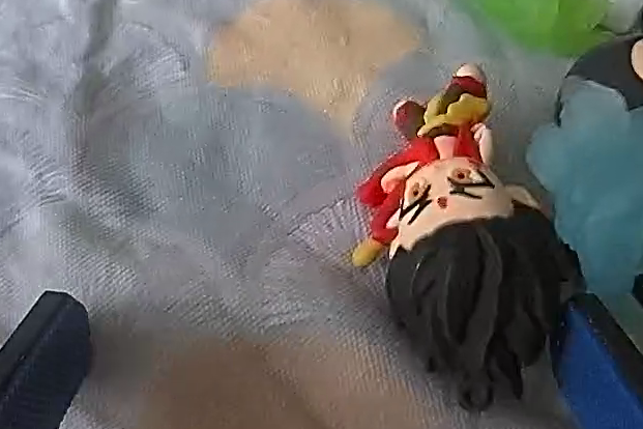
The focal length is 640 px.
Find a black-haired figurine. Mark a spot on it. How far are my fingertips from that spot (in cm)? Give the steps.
Where the fingertips would meet: at (312, 291), depth ≈ 13.1 cm
Black-haired figurine: at (484, 277), depth ≈ 10.6 cm
Forward = object depth − fingertip depth = 10.6 − 13.1 = -2.5 cm
Right of the fingertips ≈ 3.0 cm
Down from the fingertips ≈ -0.8 cm
Straight-line distance = √(forward² + right² + down²) = √((-2.5)² + 3.0² + (-0.8)²) = 4.0 cm
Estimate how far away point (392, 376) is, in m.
0.12
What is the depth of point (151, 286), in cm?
12.7
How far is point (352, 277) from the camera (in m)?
0.13
